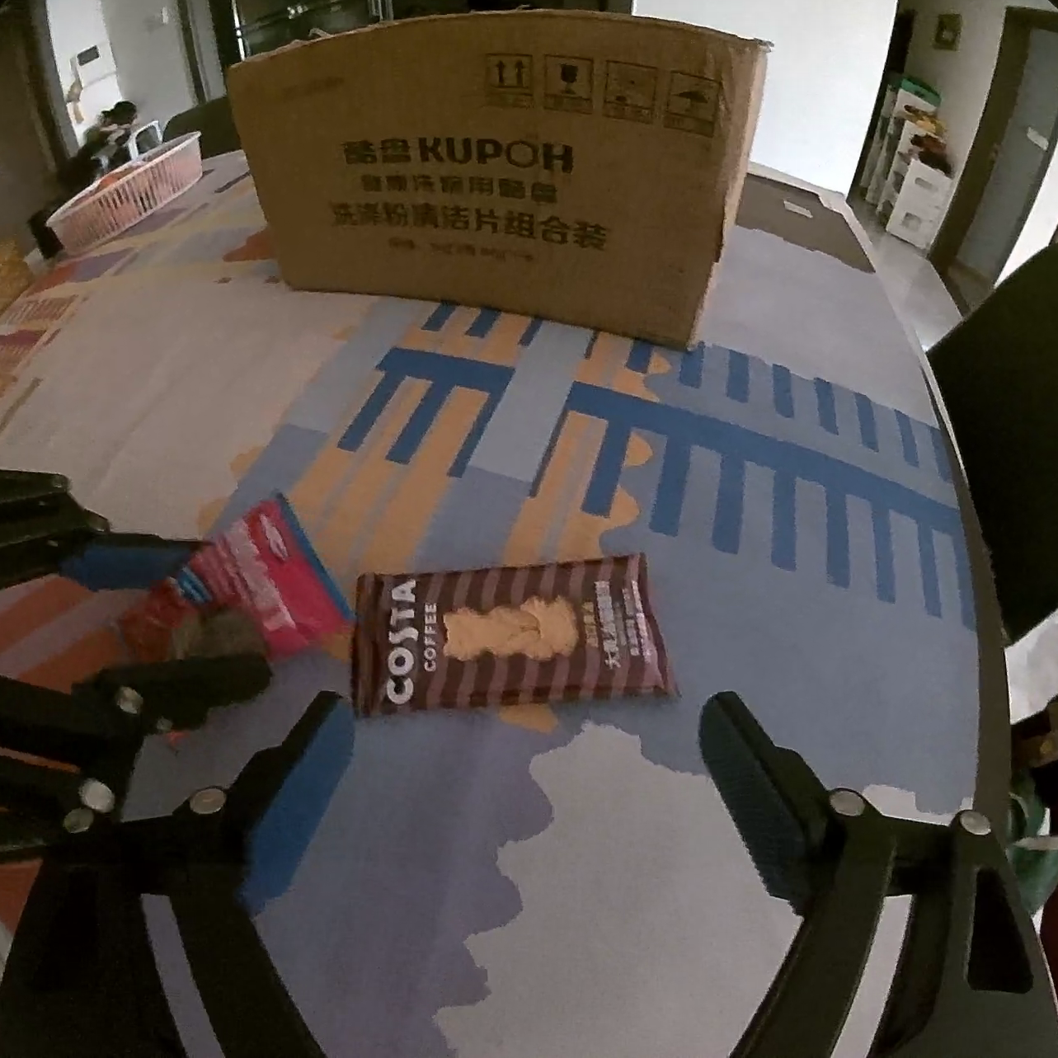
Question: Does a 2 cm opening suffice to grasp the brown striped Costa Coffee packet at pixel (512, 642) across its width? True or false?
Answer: False.

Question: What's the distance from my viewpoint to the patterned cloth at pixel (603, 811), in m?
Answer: 0.128 m.

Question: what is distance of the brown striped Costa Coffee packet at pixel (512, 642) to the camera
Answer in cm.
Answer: 14.2 cm.

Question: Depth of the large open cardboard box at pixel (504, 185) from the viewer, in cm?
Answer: 16.5 cm.

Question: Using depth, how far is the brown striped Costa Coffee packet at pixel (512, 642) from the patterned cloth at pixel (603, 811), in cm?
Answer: 5.5 cm.

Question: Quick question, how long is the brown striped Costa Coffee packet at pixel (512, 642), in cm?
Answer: 9.1 cm.

